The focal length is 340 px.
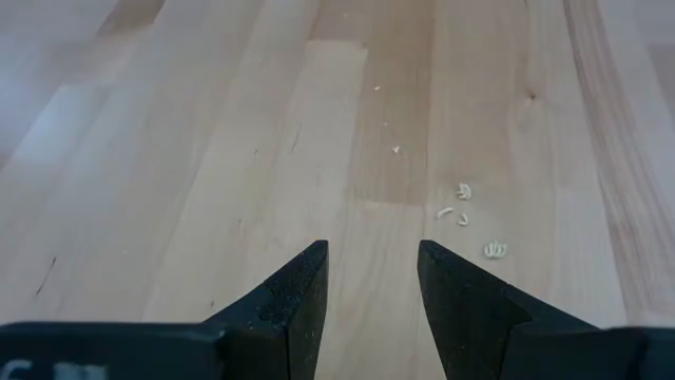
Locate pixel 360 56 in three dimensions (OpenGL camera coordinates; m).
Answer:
(0.014, 0.100, -0.249)

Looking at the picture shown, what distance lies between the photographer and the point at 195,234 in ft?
0.655

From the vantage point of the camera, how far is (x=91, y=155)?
0.754 ft

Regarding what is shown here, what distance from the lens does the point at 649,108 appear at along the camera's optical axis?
20.8 cm

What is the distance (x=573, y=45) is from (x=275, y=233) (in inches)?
9.43

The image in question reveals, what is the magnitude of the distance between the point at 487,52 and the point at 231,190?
0.200 meters

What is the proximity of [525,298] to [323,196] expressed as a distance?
0.478 feet

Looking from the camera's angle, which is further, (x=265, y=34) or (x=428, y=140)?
(x=265, y=34)

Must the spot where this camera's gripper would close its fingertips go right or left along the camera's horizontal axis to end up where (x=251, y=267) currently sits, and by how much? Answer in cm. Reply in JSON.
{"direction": "left", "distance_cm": 5.9}

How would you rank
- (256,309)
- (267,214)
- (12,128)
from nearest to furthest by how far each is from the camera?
1. (256,309)
2. (267,214)
3. (12,128)

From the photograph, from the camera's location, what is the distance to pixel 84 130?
9.46 inches

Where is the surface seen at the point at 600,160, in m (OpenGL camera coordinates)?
(0.151, 0.019, -0.196)

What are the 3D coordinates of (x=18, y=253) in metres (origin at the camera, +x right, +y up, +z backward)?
(-0.190, -0.036, -0.200)

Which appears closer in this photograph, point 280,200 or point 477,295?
point 477,295

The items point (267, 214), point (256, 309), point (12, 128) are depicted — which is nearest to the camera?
point (256, 309)

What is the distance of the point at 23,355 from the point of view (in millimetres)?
36

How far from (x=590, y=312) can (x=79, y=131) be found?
334 millimetres

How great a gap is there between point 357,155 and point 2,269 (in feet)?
0.711

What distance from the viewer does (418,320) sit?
6.76 inches

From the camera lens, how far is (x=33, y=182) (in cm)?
22.3

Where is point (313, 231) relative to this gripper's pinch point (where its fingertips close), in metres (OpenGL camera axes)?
(-0.026, -0.003, -0.087)

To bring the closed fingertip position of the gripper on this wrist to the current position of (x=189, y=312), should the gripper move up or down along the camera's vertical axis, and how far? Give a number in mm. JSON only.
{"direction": "down", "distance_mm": 44}

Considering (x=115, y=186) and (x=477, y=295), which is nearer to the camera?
(x=477, y=295)

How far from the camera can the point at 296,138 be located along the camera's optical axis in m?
0.222

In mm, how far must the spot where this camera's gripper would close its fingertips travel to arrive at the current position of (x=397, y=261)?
81

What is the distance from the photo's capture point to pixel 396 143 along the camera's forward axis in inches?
8.38

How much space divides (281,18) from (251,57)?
0.047m
